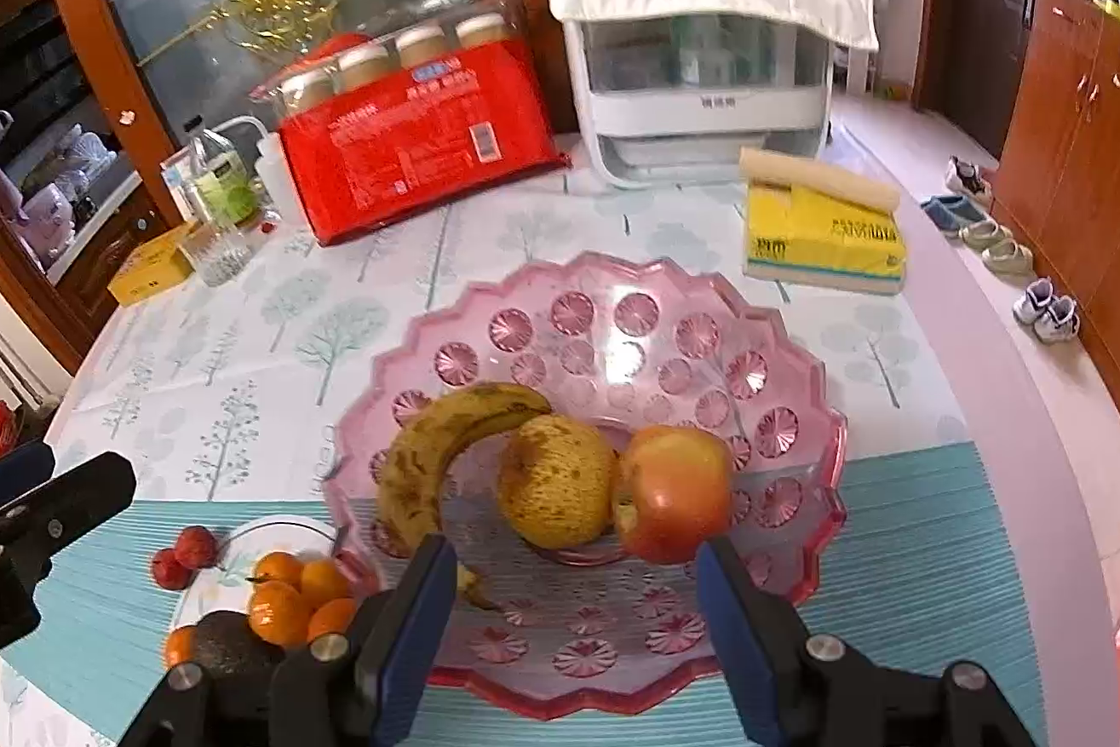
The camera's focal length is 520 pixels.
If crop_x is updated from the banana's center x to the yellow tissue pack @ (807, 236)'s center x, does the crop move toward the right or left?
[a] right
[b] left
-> a
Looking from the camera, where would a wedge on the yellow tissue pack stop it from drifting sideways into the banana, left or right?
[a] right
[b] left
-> b
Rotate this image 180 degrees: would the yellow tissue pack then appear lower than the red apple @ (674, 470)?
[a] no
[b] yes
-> b
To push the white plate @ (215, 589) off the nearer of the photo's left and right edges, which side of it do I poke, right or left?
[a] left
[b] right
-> b
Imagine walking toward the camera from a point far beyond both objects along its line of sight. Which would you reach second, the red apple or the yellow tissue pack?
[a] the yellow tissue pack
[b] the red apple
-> b
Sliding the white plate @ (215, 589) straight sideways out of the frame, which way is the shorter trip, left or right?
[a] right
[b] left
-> b
